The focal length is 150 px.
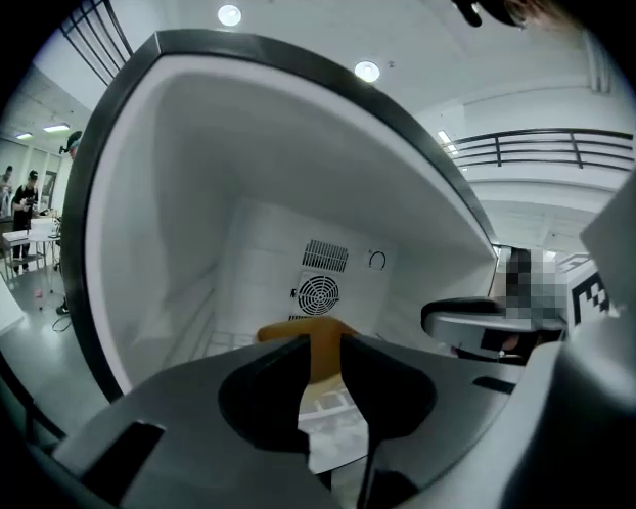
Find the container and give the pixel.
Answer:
(301, 330)

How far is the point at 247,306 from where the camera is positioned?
0.245 m

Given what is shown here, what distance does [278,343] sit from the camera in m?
0.083

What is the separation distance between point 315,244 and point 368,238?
11.3 centimetres

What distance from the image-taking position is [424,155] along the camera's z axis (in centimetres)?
6.2

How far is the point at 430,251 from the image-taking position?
0.255 meters

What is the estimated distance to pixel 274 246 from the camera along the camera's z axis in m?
0.246

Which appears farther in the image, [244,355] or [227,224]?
[227,224]

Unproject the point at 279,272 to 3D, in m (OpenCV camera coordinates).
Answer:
(-0.065, 0.030, 0.256)

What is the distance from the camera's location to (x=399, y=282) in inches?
12.42

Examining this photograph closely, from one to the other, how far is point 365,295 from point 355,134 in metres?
0.321

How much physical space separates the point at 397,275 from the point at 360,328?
153mm

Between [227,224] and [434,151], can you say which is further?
[227,224]

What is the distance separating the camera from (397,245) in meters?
0.330

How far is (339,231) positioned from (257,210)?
5.79 inches

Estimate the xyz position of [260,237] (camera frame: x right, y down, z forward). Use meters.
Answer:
(-0.091, -0.027, 0.236)

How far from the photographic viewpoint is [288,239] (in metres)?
0.253

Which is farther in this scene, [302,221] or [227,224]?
[302,221]
